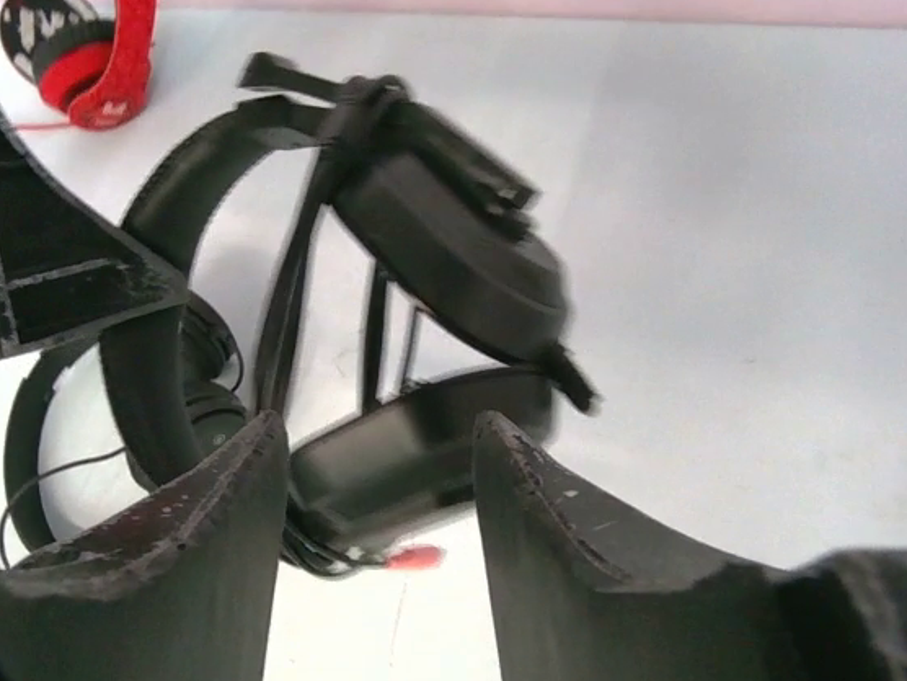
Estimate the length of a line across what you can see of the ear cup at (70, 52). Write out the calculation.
Real size ≈ 4.7 cm
Edge pixels: (53, 34), (96, 80)
Size in pixels = √((96 − 53)² + (80 − 34)²) = 63 px
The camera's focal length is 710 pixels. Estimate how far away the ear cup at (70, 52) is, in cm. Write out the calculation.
Depth = focal length × real size / size in pixels = 710 × 4.7 / 63 = 53.0 cm
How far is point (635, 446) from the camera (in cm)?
33.8
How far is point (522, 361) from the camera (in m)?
0.192
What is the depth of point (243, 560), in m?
0.105
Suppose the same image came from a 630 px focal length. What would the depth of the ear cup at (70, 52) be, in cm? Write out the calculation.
Depth = focal length × real size / size in pixels = 630 × 4.7 / 63 = 47.0 cm
